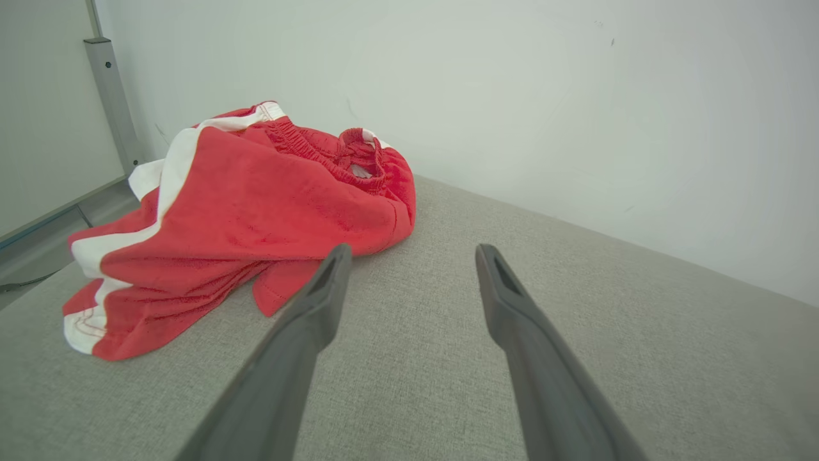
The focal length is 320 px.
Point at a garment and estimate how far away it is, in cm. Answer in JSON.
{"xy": [254, 196], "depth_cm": 20.5}
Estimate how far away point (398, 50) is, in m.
0.514
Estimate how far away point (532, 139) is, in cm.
54.6
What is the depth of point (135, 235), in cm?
19.2
